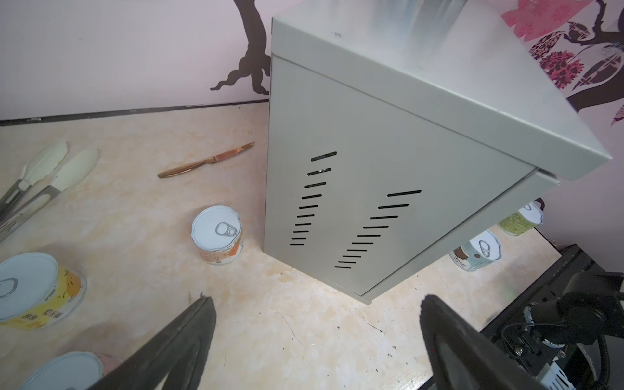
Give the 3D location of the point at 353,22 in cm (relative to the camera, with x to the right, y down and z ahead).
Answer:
(2.7, -11.2, 16.0)

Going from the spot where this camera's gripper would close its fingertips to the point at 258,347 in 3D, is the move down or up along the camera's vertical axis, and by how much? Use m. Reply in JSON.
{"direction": "down", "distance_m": 0.171}

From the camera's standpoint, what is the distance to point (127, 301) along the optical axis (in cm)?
32.0

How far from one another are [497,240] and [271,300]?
46.7cm

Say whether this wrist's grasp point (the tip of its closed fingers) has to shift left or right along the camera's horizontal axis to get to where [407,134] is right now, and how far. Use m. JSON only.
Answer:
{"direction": "right", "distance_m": 0.065}

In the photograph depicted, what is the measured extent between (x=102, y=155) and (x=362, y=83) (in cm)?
56.4

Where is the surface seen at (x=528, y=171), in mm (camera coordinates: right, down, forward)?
(137, -8, 140)

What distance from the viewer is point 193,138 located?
0.53 metres

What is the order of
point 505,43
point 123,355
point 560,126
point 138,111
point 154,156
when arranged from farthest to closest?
point 138,111, point 154,156, point 123,355, point 505,43, point 560,126

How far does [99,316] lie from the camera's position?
30.4 centimetres

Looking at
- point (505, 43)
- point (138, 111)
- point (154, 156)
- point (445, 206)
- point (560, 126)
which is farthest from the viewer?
point (138, 111)

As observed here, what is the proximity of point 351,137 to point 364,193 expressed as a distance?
0.06 metres

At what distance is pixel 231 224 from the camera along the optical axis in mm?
357

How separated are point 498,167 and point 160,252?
45.9 centimetres

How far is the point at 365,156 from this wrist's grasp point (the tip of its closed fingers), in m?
0.12

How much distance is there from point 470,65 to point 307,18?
0.394 feet

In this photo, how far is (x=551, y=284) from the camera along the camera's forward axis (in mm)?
487

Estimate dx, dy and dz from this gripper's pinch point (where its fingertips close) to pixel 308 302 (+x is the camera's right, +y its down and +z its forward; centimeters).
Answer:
(-1.1, 13.3, 27.5)

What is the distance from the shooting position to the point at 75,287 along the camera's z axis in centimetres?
30.1

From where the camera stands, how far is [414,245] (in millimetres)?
231

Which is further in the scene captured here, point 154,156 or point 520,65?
point 154,156

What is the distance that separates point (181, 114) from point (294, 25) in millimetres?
553

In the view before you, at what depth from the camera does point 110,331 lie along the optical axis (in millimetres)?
298

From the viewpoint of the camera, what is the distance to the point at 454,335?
7.3 cm

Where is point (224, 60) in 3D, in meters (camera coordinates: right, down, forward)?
(-0.244, -0.314, 0.585)

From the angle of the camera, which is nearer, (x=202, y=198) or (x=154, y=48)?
(x=202, y=198)
